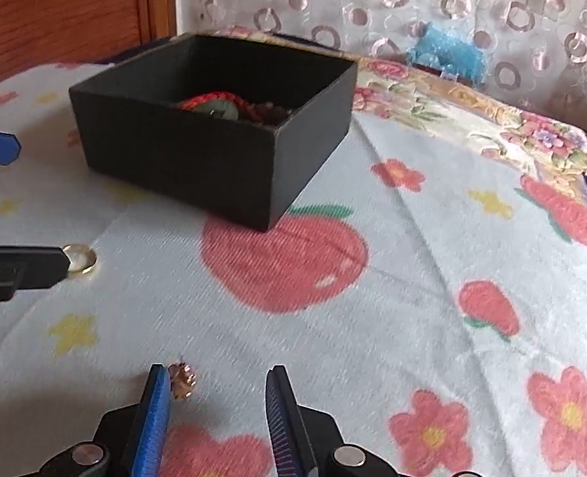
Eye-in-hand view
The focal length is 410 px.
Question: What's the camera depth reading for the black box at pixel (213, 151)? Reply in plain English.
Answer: Relative to the camera, the black box at pixel (213, 151) sits at a depth of 17.7 cm.

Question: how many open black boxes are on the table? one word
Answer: One

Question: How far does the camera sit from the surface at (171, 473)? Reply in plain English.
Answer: From where the picture was taken, the surface at (171, 473) is about 10.8 cm away.

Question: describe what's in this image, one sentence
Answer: An open black box with some items inside sits on a tablecloth printed with fruit and flowers, with a gold ring and a small gold-and-red piece lying nearby and gripper parts at the edges.

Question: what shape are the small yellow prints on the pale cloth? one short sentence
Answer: They are star-shaped.

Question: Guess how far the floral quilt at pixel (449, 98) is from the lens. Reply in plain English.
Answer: The floral quilt at pixel (449, 98) appears at a camera distance of 114.6 cm.

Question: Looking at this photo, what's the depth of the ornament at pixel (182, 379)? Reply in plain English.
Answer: The z-distance from the camera to the ornament at pixel (182, 379) is 12.8 cm.

